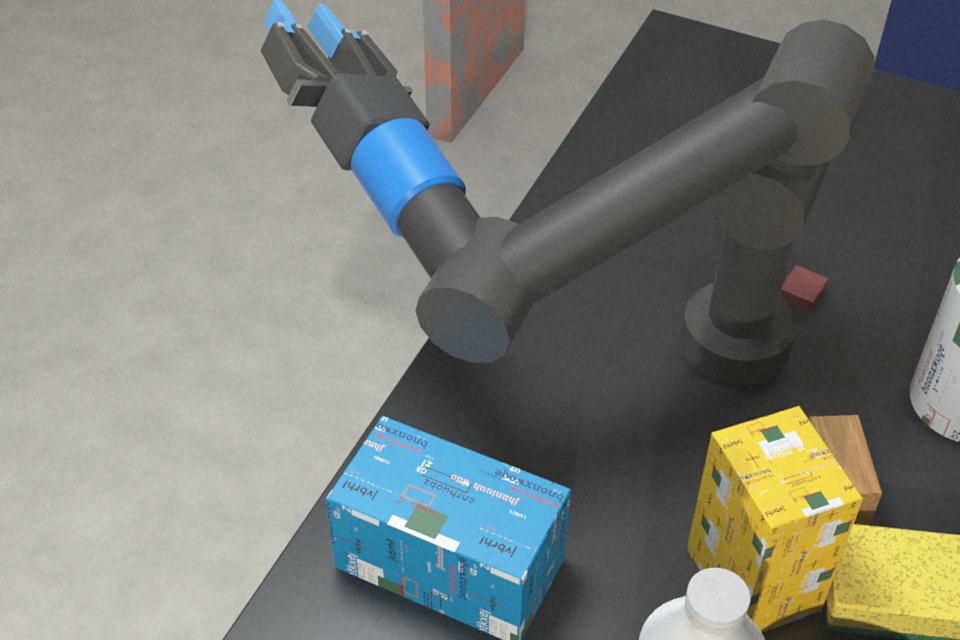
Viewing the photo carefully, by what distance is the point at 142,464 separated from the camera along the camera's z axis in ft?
5.748

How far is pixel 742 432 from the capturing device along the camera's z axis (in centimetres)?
78.8

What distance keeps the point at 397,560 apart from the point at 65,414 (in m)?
1.108

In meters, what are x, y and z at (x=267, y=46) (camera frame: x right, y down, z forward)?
(-0.145, -0.186, 0.910)

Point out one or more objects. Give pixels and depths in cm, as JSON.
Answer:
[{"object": "block", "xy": [803, 289], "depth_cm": 102.3}]

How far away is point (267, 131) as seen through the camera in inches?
87.35

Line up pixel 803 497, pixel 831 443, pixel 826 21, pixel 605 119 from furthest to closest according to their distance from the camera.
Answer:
1. pixel 605 119
2. pixel 831 443
3. pixel 826 21
4. pixel 803 497

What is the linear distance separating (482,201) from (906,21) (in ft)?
2.522

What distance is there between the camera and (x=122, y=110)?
225.4cm

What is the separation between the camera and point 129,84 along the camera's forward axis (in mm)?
2303

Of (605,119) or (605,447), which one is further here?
(605,119)

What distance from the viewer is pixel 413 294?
1966 mm

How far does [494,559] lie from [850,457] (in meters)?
0.260

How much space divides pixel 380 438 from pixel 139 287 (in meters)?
1.218

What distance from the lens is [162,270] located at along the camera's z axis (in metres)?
1.996

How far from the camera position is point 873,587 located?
2.708 ft

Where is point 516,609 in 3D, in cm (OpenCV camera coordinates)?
(2.2, 17.3, 80.0)

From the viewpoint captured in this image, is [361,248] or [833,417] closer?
[833,417]
